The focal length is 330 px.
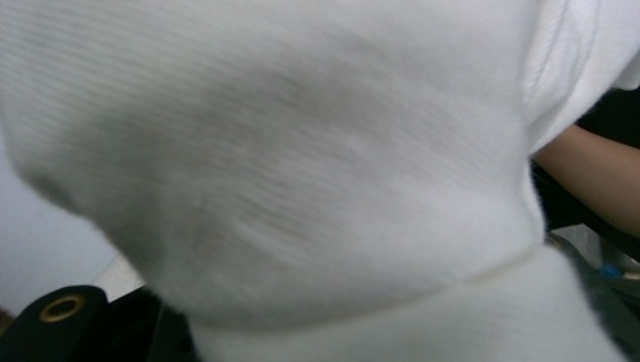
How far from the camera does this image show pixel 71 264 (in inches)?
12.14

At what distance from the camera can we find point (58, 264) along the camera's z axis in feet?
1.000

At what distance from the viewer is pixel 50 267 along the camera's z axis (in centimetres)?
30.2

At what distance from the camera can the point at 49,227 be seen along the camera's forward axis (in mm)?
313

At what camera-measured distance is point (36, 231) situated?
1.013 feet

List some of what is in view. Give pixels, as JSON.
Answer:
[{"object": "white cloth", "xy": [302, 165]}]
